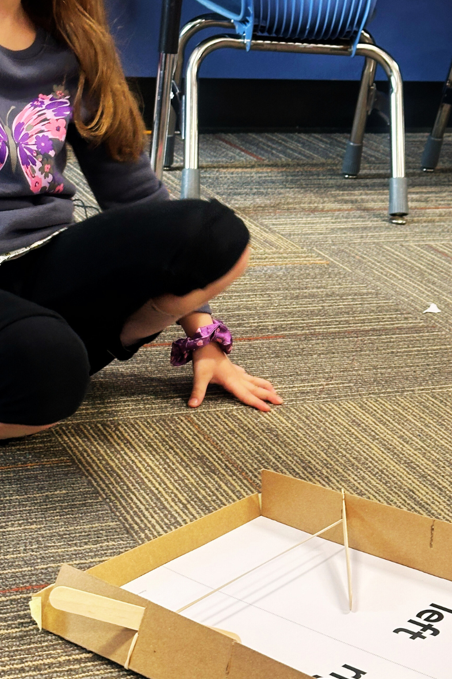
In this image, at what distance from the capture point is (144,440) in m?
1.15

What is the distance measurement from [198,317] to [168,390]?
0.10 meters

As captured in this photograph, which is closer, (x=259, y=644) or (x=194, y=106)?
(x=259, y=644)

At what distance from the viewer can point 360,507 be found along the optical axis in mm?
908

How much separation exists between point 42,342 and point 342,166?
5.39 ft

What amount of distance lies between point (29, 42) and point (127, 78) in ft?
4.93

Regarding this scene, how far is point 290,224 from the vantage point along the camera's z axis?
6.56 feet

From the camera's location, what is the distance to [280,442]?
1164 mm

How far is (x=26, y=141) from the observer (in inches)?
43.5

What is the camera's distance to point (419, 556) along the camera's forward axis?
886 millimetres

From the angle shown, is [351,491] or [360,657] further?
[351,491]

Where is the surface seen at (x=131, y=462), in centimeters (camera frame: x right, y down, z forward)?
(-10, 13, 110)

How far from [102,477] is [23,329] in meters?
0.20

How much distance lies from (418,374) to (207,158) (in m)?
1.23

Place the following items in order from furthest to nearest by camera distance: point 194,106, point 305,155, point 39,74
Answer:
1. point 305,155
2. point 194,106
3. point 39,74

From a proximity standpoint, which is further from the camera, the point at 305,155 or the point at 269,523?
the point at 305,155

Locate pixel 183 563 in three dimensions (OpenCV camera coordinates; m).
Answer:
(-0.04, 0.19, 0.88)

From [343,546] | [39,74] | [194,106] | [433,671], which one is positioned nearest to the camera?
[433,671]

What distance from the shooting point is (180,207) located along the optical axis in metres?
1.04

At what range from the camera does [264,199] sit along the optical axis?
2.16 meters

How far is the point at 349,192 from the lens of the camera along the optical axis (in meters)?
2.27

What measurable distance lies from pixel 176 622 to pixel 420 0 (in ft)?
8.14

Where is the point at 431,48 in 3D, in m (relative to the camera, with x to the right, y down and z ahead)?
(0.58, -0.83, 2.92)
